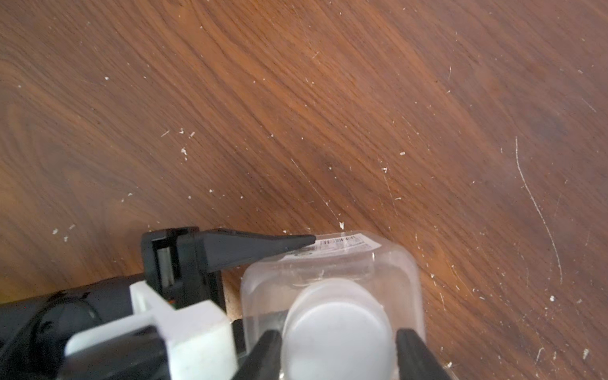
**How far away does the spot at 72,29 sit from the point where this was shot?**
Roughly 11.2 inches

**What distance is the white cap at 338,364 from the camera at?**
Roughly 3.4 inches

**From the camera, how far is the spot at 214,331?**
Roughly 3.8 inches

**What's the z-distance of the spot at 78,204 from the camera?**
Roughly 10.5 inches

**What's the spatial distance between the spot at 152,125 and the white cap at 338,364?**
Roughly 10.5 inches

